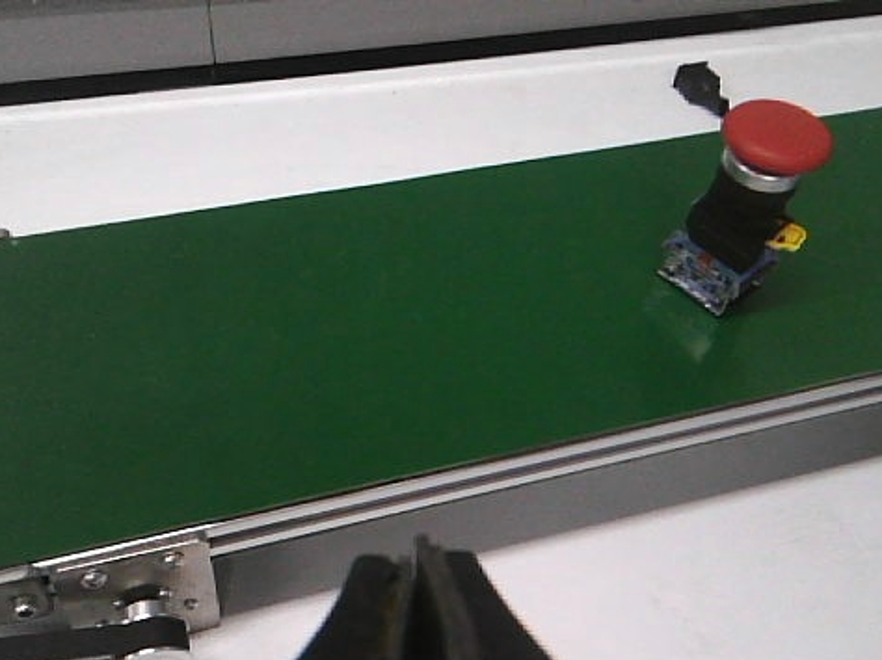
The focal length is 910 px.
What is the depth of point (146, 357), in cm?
33.6
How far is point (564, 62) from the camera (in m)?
0.58
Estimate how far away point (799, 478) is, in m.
0.41
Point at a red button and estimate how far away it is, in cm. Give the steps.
Pixel: (776, 138)
Edges: (722, 124), (831, 151)
Size in the image = sqrt((831 - 722)^2 + (151 - 124)^2) = 112 px
Physical size ≈ 3.7 cm
Depth = focal length * physical size / size in the image = 910 * 3.7 / 112 = 30.1 cm
